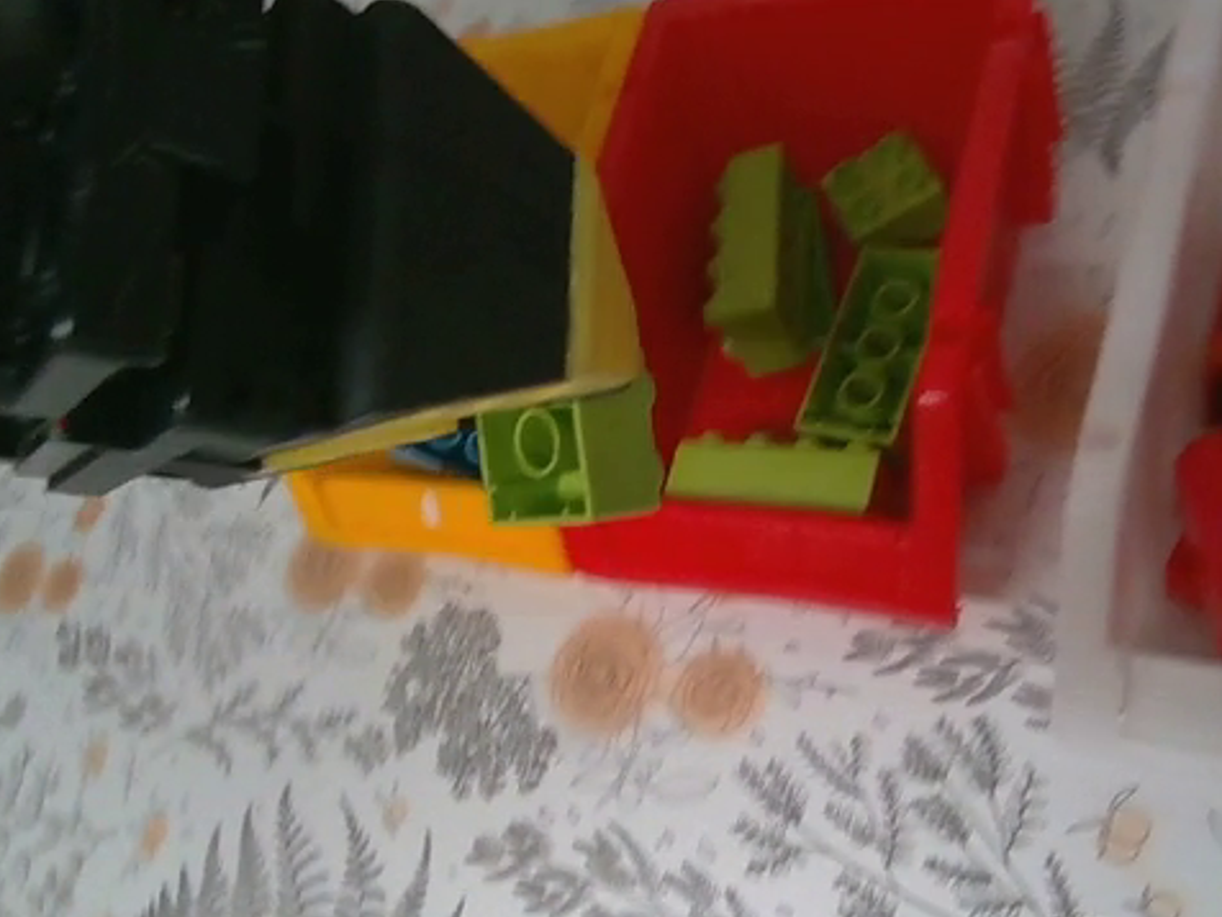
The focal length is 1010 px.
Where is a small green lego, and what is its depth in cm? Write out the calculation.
Location: (886, 193)
Edge pixels: (845, 227), (936, 173)
Size in the image = sqrt((936 - 845)^2 + (227 - 173)^2) = 106 px
Real size: about 3.2 cm
Depth = focal length * real size / size in the image = 1010 * 3.2 / 106 = 30.5 cm
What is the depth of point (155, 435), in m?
0.129
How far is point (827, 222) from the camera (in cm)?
34.3
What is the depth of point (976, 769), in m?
0.272
